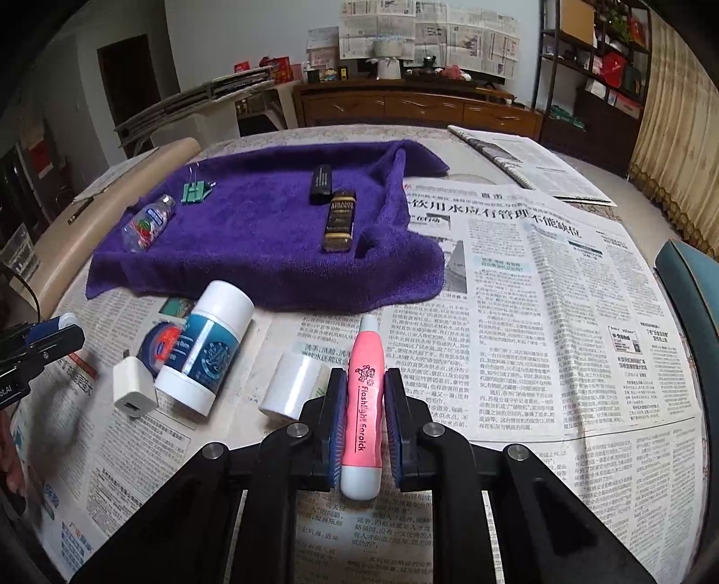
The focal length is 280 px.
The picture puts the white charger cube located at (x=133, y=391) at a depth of 11.5 centimetres.
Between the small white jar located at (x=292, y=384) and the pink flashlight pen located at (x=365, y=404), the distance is 3.6 centimetres.
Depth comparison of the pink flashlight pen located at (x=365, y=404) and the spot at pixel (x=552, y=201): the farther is the spot at pixel (x=552, y=201).
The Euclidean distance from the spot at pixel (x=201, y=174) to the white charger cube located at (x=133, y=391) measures 33.4 centimetres.
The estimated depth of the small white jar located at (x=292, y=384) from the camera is 12.0 centimetres.
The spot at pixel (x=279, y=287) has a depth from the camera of 16.4 centimetres.
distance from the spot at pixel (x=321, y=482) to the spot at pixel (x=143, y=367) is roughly 15.1 centimetres
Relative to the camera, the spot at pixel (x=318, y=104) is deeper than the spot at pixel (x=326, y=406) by 153.7 centimetres.
